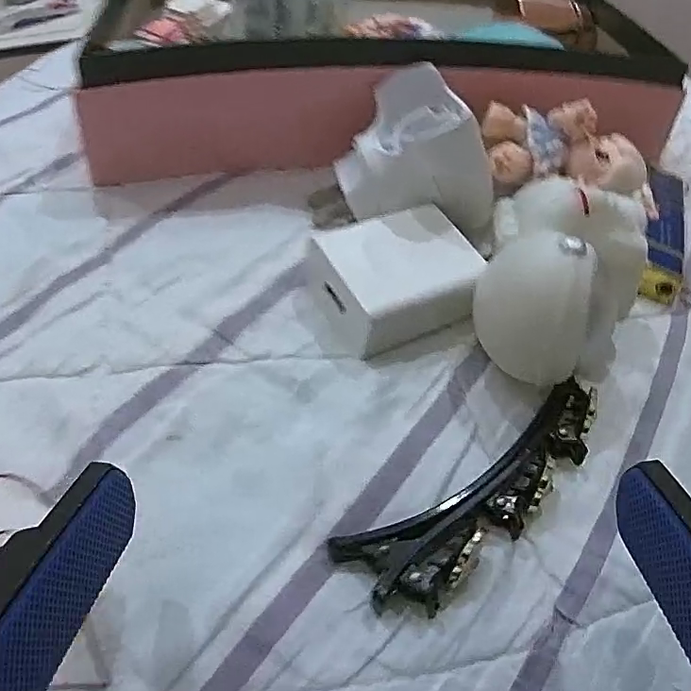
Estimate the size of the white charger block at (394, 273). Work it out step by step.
True span ~ 5.3 cm
Edges: (320, 303), (469, 244)
Apparent span = sqrt((469 - 320)**2 + (303 - 244)**2) = 160 px
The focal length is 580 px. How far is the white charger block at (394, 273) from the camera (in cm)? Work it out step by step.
Depth = focal length * true span / apparent span = 580 * 5.3 / 160 = 19.2 cm
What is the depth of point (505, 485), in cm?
14.6
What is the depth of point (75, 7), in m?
1.03
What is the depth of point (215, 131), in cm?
22.3
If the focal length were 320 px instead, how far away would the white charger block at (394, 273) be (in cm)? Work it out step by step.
Depth = focal length * true span / apparent span = 320 * 5.3 / 160 = 10.6 cm
